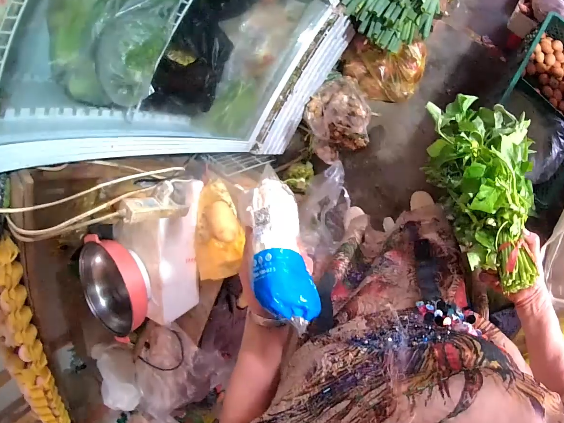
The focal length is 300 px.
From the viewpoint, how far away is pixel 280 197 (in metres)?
0.352

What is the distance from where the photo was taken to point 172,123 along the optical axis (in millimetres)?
687

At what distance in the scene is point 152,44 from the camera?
16.30 inches

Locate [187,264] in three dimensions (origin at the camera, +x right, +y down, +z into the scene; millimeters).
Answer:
(-271, 145, 796)

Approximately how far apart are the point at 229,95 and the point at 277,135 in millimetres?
313

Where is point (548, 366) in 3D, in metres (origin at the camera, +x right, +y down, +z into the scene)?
(0.355, 0.220, 0.237)

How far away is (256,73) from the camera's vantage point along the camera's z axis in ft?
2.554

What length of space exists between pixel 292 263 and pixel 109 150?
18.80 inches

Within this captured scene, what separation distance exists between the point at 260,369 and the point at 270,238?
19.1 cm

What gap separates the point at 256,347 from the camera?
372 millimetres

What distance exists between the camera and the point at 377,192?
1.126m

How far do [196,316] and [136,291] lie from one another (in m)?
0.342

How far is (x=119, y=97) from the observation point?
0.471 m

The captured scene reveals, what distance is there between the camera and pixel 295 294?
0.292 m

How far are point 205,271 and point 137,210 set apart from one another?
0.351 meters

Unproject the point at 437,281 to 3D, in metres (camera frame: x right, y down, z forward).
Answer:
(0.236, 0.108, 0.399)

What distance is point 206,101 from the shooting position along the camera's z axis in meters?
0.644

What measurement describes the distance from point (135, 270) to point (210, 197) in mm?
276
